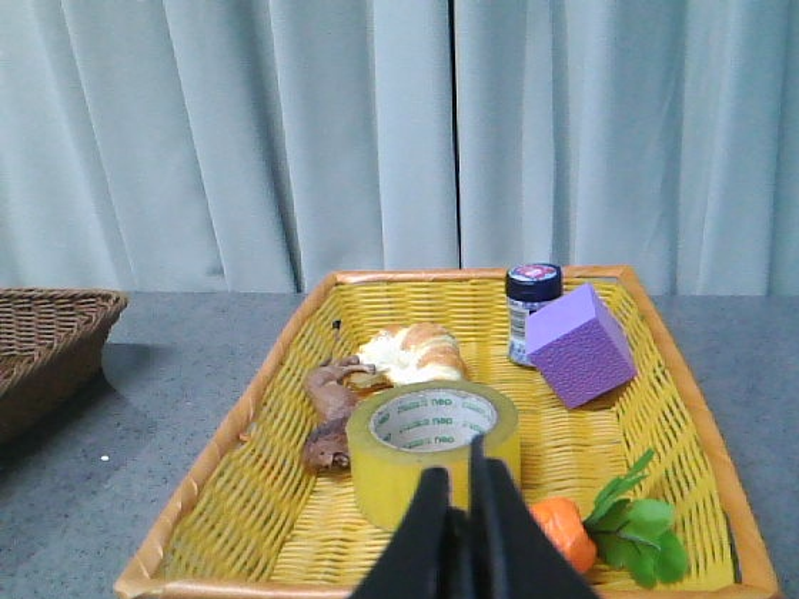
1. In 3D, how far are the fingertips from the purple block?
0.405 m, roughly.
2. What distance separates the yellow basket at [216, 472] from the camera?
The camera is 0.397 m from the yellow basket.
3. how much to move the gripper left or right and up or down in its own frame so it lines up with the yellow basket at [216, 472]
You'd move 0.137 m left and 0.146 m down.
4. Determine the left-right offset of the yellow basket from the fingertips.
0.137 m left or so.
